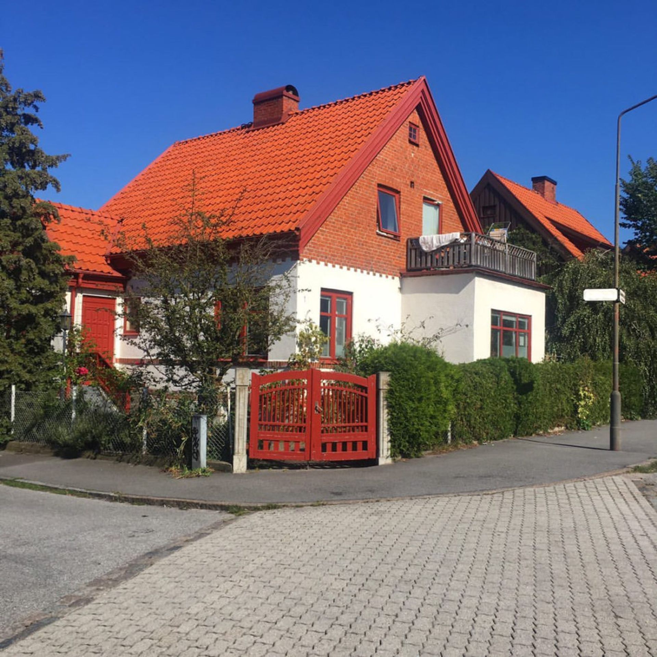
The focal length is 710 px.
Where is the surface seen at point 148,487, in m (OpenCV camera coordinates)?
(-2.67, 2.36, 10.46)

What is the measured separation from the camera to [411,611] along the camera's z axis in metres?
5.18

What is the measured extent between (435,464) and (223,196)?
10.1 m

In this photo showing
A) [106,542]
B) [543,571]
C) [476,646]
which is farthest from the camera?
[106,542]

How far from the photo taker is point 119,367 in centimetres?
1931

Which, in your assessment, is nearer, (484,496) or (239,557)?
(239,557)

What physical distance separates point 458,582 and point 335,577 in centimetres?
103

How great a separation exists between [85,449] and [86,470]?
1.35 m

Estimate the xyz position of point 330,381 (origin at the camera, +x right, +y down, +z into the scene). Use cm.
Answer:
(4, 90, 1209)

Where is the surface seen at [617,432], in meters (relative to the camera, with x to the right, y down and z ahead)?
(5.99, 2.15, 14.67)

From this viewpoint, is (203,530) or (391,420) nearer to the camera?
(203,530)

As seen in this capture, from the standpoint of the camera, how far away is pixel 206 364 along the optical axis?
1196cm

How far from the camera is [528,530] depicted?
7.88m

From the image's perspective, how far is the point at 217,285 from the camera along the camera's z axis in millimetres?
12125

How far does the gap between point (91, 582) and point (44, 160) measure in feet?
42.6

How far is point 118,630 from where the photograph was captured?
4871 millimetres

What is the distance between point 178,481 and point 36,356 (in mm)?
5782

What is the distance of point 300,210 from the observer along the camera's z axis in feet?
54.3

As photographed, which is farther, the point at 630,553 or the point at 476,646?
the point at 630,553

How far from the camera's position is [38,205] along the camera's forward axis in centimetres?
1554

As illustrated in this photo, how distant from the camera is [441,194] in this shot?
870 inches

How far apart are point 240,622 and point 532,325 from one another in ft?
58.5

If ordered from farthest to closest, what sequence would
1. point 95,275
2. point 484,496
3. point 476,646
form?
point 95,275 → point 484,496 → point 476,646
